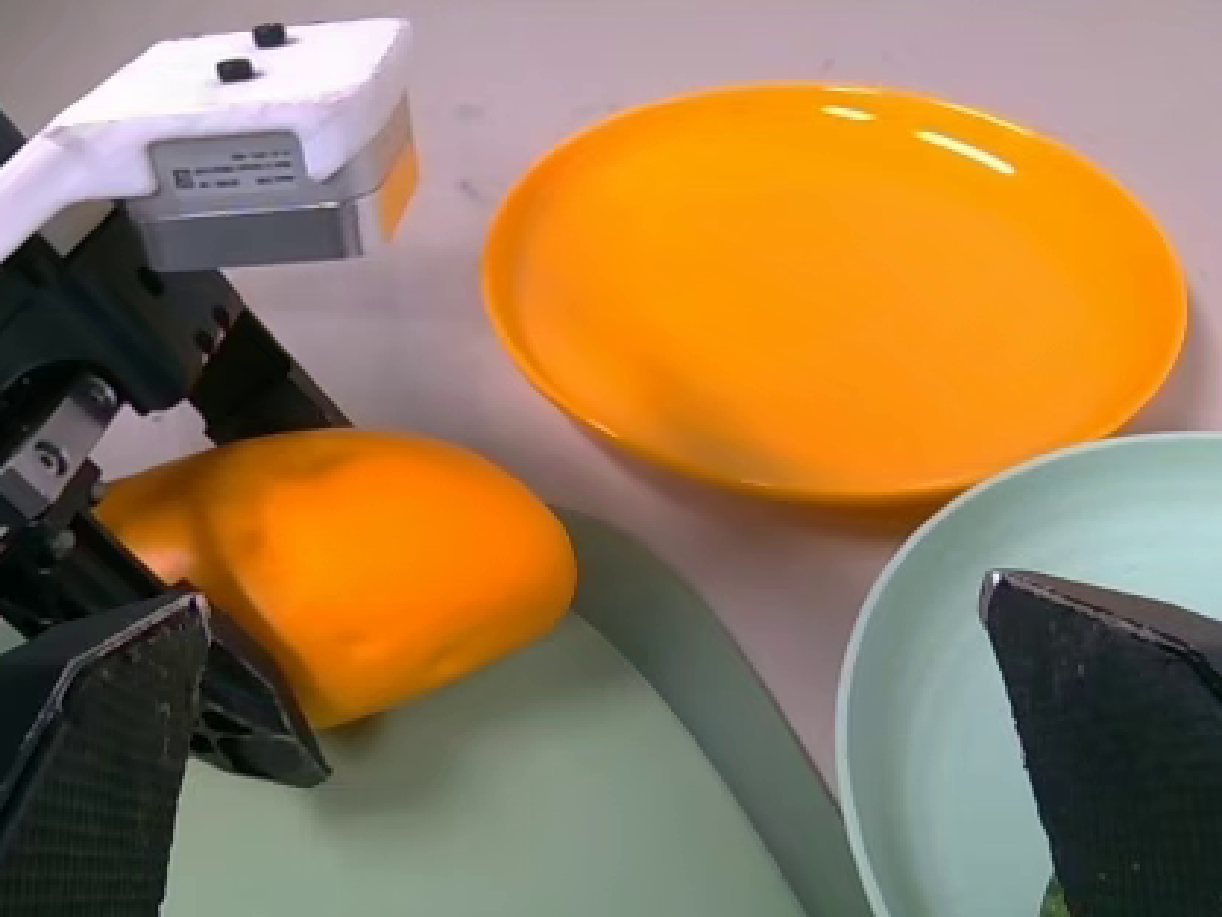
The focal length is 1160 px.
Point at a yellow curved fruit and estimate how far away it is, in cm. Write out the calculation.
Position in the image: (385, 561)
Endpoints: (300, 433), (395, 703)
Size in the image = sqrt((395 - 300)^2 + (703 - 433)^2) = 286 px
Physical size: about 5.6 cm
Depth = focal length * physical size / size in the image = 1160 * 5.6 / 286 = 22.7 cm
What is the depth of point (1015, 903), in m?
0.212
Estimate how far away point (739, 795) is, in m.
0.233
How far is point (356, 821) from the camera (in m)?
0.235
